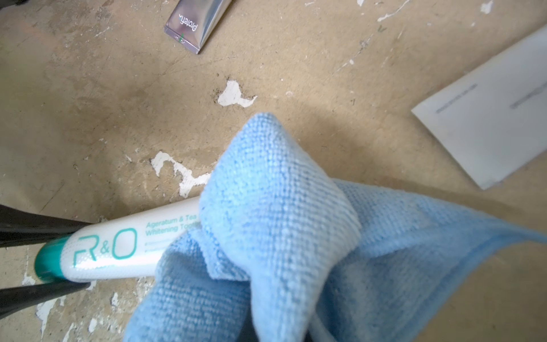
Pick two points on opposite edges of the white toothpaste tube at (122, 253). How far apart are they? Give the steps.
Real span ≈ 3.3 cm
Edges: (113, 219), (128, 277)
Span in the image = √((128 − 113)² + (277 − 219)²) = 60 px
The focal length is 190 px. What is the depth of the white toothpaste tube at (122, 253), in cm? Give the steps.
Depth = focal length × real span / span in the image = 190 × 3.3 / 60 = 10.4 cm
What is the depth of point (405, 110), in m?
0.111
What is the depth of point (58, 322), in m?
0.138
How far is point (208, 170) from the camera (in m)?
0.135
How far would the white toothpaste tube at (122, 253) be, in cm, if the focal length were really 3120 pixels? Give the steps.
Depth = focal length × real span / span in the image = 3120 × 3.3 / 60 = 171.6 cm
